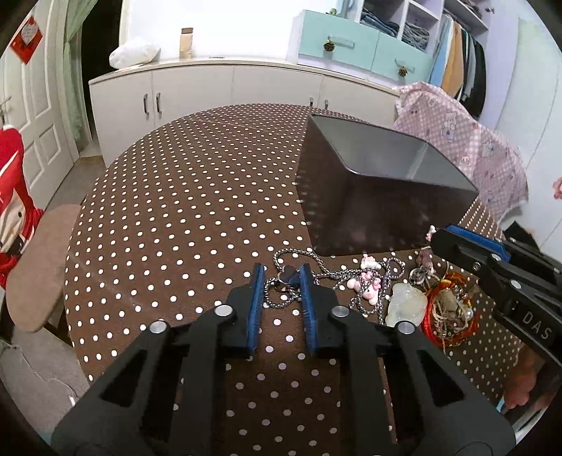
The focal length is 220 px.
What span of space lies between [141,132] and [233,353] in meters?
1.116

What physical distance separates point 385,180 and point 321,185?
1.68 inches

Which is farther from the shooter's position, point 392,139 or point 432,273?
point 392,139

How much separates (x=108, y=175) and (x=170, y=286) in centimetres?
16.1

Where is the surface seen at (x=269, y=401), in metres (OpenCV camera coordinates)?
(-0.006, 0.088, 0.075)

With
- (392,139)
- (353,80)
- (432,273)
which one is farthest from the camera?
(353,80)

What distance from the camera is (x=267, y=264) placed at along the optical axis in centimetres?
13.5

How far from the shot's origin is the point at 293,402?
0.249 ft

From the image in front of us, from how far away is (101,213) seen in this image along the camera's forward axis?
0.139m

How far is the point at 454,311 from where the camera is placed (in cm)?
11.7

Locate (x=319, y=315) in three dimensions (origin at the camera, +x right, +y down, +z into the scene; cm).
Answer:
(1.5, 3.9, 8.0)

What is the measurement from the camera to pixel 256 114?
1.107ft

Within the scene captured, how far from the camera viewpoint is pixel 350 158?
0.653 feet

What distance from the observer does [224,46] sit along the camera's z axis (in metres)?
0.956

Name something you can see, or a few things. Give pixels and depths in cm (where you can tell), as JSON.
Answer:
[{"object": "pale stone pendant", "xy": [406, 305], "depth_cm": 11.3}, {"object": "dark metal tin", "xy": [369, 210], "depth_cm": 12.0}, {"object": "stool", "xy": [35, 267]}, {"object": "heart pendant", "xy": [288, 274], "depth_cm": 12.9}, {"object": "silver chain necklace", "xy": [337, 274]}]

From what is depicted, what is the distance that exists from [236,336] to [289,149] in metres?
0.226

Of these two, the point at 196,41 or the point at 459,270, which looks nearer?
the point at 459,270

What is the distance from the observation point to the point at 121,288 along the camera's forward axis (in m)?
0.101
